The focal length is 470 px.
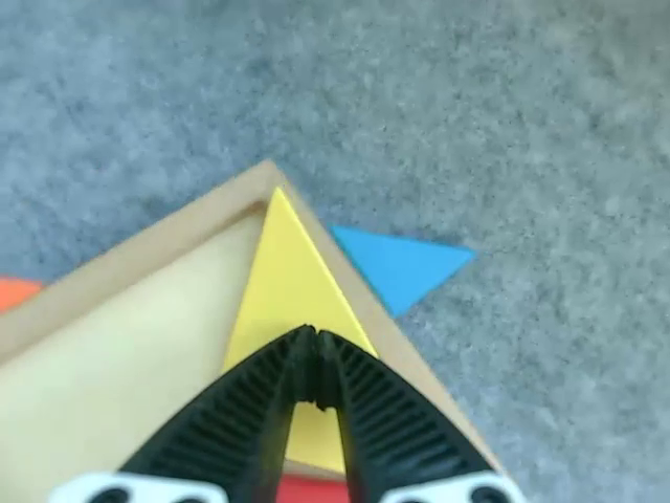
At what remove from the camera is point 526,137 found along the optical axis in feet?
0.526

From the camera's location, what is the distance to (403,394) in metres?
0.096

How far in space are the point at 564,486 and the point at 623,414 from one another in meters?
0.029

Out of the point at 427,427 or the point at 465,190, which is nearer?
the point at 427,427

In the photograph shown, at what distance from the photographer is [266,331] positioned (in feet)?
0.400

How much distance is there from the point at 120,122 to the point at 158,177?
0.066 feet

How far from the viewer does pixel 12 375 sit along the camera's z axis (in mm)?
119

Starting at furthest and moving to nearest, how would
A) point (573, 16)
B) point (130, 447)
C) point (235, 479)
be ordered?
point (573, 16) → point (130, 447) → point (235, 479)

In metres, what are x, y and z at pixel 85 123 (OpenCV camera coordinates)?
(-0.075, -0.037, 0.137)

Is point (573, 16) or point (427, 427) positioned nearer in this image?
point (427, 427)

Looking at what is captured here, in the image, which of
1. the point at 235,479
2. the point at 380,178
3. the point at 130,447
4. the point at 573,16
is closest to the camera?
the point at 235,479

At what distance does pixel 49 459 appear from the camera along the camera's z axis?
0.116 metres

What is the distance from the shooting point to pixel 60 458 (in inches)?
4.58

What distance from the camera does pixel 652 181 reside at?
0.164 meters

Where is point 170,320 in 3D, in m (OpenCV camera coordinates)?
(-0.047, 0.018, 0.127)

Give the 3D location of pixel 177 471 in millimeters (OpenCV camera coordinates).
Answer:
(-28, 36, 77)

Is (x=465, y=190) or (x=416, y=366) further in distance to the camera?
(x=465, y=190)

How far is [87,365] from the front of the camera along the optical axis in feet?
0.401

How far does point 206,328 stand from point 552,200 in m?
0.116

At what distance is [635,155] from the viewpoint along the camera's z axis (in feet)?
0.543

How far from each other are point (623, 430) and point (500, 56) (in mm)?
128

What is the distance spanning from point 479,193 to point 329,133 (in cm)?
5.2

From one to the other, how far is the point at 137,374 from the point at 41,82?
0.293ft
